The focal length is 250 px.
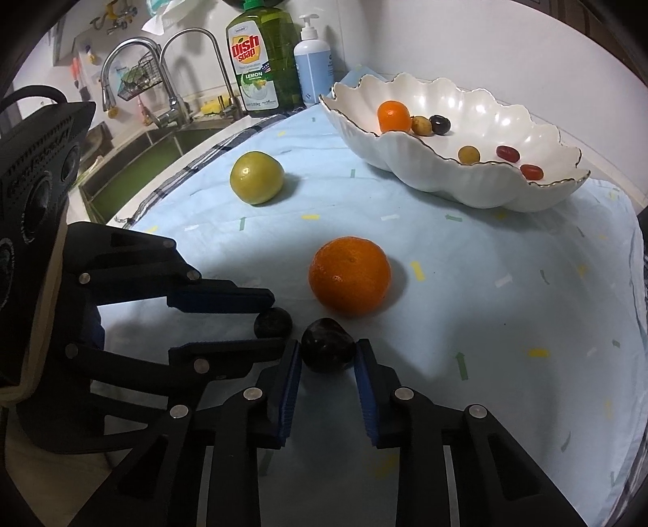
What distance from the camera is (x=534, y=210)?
13.8 centimetres

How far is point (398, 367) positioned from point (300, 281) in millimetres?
80

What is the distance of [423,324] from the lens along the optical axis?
13.2 cm

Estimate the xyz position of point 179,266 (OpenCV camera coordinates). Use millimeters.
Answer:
(-78, -7, 115)

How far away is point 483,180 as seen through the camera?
0.399 feet

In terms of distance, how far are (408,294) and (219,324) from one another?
4.69 inches

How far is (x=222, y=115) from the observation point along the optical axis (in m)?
0.47

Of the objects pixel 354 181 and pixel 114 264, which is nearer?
pixel 114 264

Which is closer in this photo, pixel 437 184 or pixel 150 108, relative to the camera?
pixel 437 184

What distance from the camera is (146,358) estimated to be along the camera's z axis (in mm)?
135

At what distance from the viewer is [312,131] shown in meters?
0.29

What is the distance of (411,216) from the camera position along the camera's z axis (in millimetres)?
180

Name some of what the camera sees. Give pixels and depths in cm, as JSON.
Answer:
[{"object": "checked cloth", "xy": [190, 170], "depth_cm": 28.0}, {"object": "larger", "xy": [327, 345], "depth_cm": 11.2}]

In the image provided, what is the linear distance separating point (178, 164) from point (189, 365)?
1.190ft

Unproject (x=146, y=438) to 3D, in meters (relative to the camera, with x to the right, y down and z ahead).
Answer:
(-0.054, 0.047, 0.048)

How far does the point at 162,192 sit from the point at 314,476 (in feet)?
1.11

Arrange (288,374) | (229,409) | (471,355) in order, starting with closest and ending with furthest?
(229,409) → (288,374) → (471,355)

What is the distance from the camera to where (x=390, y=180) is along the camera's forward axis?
20.8 cm
